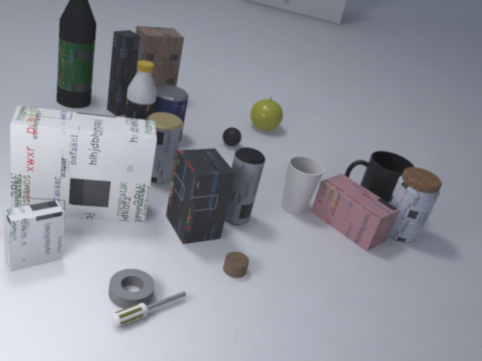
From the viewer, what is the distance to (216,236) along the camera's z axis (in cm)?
91.2

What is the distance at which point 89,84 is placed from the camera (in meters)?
1.22

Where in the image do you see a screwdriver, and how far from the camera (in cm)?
(140, 310), 72.1 cm

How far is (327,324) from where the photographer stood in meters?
0.80

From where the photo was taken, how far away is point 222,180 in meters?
0.85

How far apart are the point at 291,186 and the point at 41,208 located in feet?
1.47

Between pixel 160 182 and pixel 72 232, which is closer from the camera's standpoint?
pixel 72 232

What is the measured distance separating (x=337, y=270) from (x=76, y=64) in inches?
27.66

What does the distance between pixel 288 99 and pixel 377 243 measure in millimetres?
658

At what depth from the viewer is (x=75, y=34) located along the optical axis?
113.3 cm

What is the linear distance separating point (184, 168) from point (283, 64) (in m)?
1.05

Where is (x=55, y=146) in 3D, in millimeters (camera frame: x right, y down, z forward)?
(-278, -51, 812)

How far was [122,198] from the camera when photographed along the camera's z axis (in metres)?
0.88

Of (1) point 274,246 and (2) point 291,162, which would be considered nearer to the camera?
(1) point 274,246

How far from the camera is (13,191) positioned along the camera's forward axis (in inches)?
33.10

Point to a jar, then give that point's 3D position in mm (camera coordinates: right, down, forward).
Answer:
[413,203], at (312, 41, 979)

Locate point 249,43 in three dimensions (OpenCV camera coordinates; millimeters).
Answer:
(31, -491, 1936)

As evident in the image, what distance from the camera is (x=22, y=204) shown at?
0.86 metres

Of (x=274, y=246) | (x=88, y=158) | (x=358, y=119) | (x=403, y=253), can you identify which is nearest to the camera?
(x=88, y=158)
